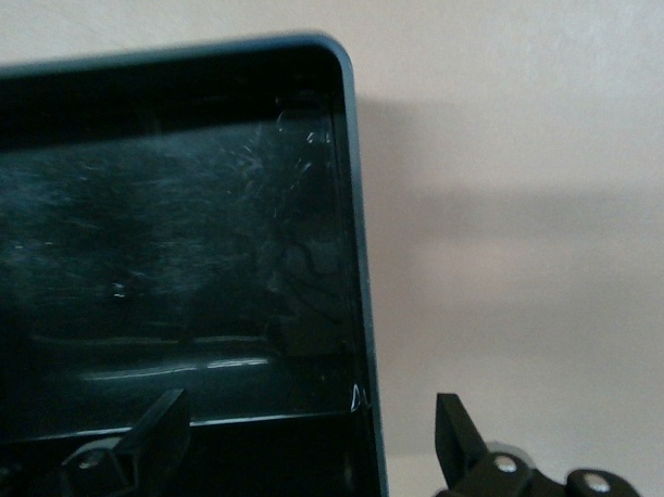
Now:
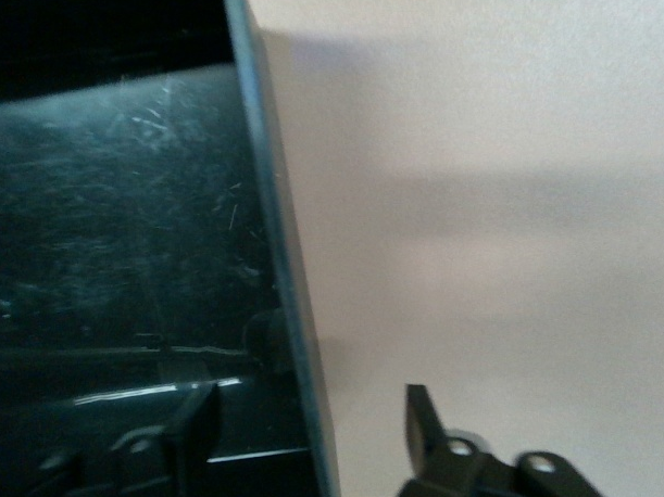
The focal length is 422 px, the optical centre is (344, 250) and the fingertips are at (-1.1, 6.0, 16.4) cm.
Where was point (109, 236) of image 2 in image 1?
[203, 238]
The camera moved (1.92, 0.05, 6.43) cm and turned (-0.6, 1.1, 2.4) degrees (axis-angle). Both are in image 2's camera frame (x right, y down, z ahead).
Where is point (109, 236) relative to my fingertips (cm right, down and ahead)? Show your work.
Same point in image 1: (203, 238)
Lens distortion: small
With the camera's turn undone = (203, 238) rotated by (0.6, -1.1, -2.4) degrees = (193, 240)
Shift in x = 193 − 109 = 84 px
Pixels from centre = 193 − 344 = -151 px
Depth = (focal length × move right − pixels from centre × move ahead) ÷ shift = (422 × 1.92 − (-151) × 6.43) ÷ 84 = (810.24 − (-970.93)) ÷ 84 = 1781.17 ÷ 84 = 21.2 cm
Right of the camera = (x − centre x) × depth ÷ focal length = (109 − 344) × 21.2 ÷ 422 = -11.8 cm
Down from the camera = (y − centre y) × depth ÷ focal length = (236 − 250) × 21.2 ÷ 422 = -0.7 cm
Offset = (right, down, depth) − fingertips = (-11.8, -0.7, 21.2) − (-1.1, 6.0, 16.4) = (-10.7, -6.7, 4.8) cm
Would closing now pinch that exact spot? no
